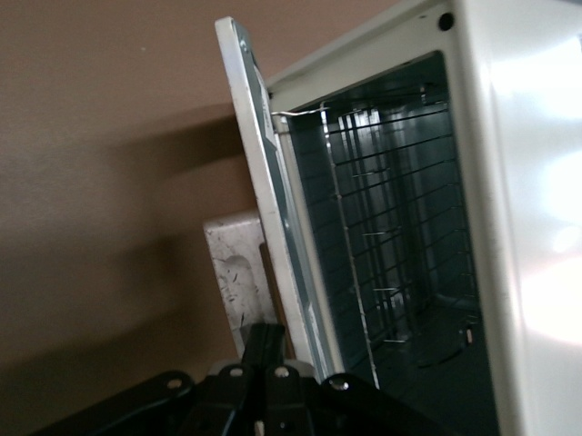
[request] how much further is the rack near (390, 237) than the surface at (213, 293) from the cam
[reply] 3.2 in farther.
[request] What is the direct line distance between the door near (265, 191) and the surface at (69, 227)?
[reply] Around 7.1 in, point to point.
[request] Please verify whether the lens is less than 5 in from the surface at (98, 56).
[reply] Nope
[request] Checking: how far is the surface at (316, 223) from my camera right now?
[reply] Approximately 11.9 in.
